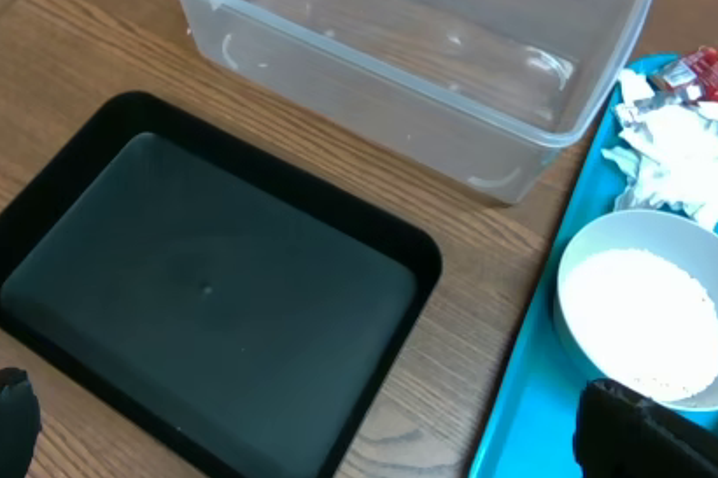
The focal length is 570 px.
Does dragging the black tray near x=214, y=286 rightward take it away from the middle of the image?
No.
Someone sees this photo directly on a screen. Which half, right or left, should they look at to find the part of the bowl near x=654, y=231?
Right.
